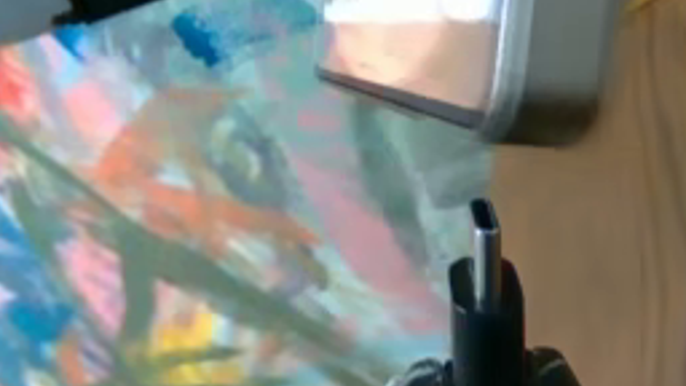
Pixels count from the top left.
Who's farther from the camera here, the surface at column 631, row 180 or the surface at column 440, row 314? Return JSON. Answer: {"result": "surface at column 440, row 314"}
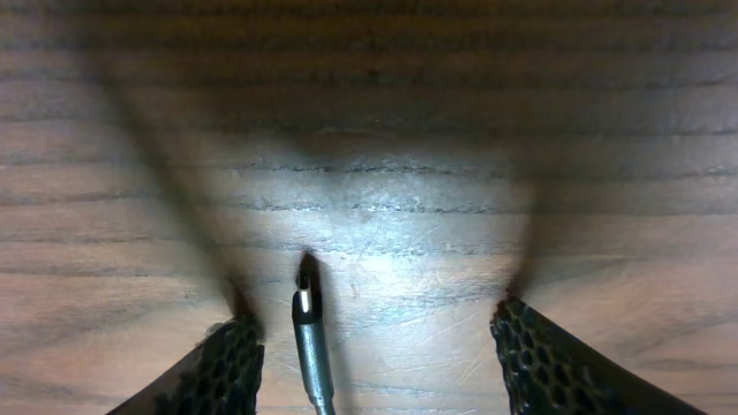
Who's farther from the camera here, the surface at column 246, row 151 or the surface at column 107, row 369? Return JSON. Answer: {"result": "surface at column 107, row 369"}
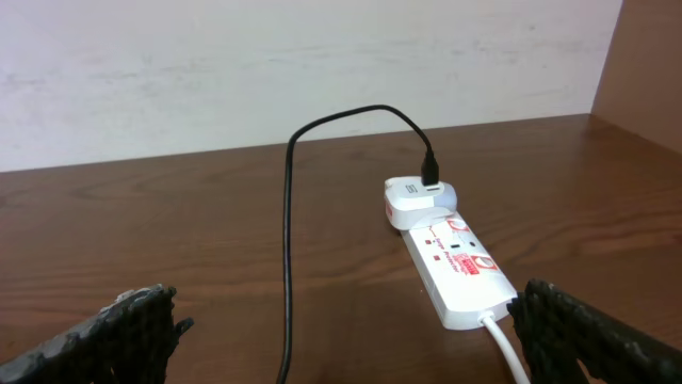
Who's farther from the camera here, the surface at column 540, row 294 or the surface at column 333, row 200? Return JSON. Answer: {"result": "surface at column 333, row 200"}
